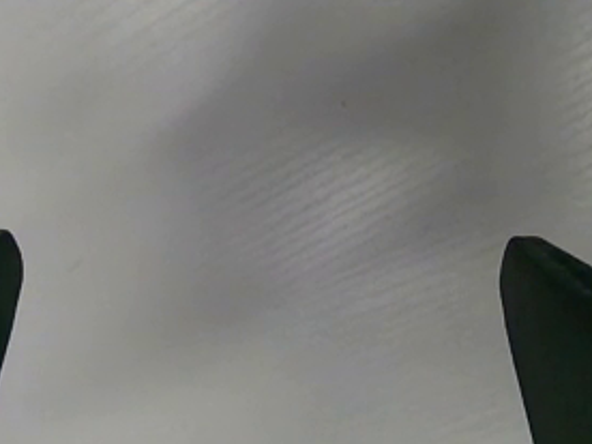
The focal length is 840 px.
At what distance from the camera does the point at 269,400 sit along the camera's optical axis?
23.1 centimetres

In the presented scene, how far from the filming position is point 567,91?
185mm

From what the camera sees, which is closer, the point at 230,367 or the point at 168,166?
the point at 168,166

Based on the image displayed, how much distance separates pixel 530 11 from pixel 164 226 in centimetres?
10.3

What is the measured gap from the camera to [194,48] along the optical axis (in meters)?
0.20

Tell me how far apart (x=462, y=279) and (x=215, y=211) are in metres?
0.06

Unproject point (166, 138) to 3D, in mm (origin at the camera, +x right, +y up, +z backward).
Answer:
(-32, 21, -206)

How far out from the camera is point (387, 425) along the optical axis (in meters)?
0.23

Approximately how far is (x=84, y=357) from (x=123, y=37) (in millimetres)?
92

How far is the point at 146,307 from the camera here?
22.6cm

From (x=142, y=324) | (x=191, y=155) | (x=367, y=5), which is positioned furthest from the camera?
(x=142, y=324)

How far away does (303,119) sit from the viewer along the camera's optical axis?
0.20 meters

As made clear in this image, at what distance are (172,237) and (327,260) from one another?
0.04m

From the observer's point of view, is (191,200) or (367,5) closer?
(367,5)

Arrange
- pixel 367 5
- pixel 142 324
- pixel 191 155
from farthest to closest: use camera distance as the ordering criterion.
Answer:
pixel 142 324 > pixel 191 155 > pixel 367 5

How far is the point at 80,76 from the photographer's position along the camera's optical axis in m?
0.20

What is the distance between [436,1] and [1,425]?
17.5cm

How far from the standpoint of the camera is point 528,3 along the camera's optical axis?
0.18 meters

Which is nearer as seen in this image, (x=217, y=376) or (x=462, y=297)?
(x=462, y=297)

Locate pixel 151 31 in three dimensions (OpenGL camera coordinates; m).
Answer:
(-0.034, 0.045, -0.195)

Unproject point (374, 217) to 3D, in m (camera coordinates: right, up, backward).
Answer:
(0.019, 0.001, -0.205)

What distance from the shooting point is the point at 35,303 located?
232mm
